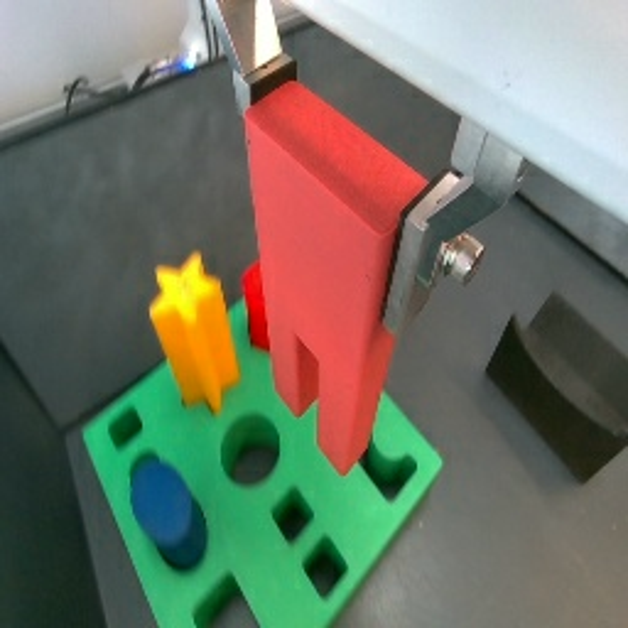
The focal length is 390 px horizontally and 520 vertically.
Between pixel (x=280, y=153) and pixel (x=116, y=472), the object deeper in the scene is pixel (x=116, y=472).
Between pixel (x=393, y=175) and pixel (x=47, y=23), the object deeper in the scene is pixel (x=47, y=23).
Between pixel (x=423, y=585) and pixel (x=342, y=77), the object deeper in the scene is pixel (x=342, y=77).
